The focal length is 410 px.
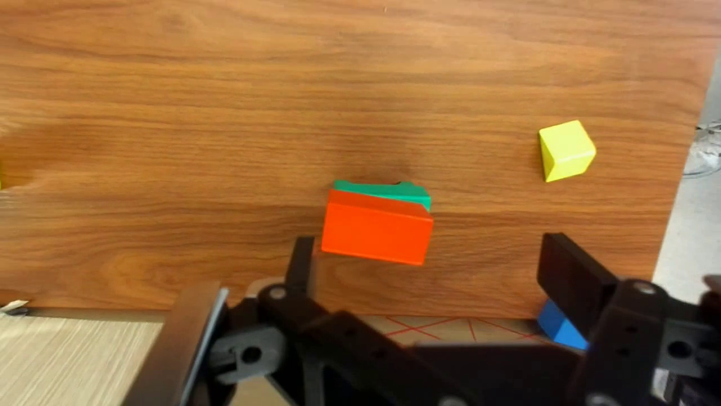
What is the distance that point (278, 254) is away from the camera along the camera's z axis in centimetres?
33.1

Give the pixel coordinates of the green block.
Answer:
(388, 190)

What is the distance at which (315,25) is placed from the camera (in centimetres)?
28.3

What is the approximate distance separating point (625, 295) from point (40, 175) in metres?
0.372

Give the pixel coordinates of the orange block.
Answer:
(377, 230)

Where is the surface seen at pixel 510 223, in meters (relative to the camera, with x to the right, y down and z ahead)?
(0.117, 0.014, 0.325)

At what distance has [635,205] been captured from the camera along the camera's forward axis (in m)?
0.321

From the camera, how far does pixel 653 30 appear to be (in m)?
0.284

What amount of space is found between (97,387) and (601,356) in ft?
1.239

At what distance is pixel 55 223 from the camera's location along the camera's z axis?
32.2 centimetres

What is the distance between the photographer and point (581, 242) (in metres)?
0.329

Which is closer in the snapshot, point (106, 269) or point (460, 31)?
point (460, 31)

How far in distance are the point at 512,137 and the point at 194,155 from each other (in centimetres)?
23.6

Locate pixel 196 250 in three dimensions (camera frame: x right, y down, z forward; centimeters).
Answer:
(-13.1, 3.6, 33.0)

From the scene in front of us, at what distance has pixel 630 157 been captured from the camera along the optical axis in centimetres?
31.0

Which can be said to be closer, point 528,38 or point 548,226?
point 528,38

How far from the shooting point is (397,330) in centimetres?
33.1

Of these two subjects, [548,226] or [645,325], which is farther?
[548,226]

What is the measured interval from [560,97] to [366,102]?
140 mm
